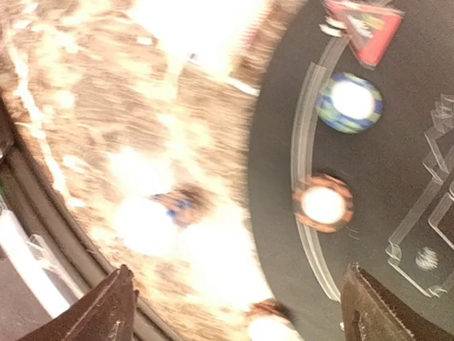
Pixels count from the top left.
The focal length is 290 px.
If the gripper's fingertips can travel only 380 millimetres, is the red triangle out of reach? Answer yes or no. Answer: No.
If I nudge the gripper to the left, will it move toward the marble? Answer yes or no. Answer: Yes.
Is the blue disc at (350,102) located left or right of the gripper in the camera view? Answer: Right.
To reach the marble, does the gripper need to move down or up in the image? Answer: Up.
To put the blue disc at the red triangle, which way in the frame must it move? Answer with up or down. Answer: Up.
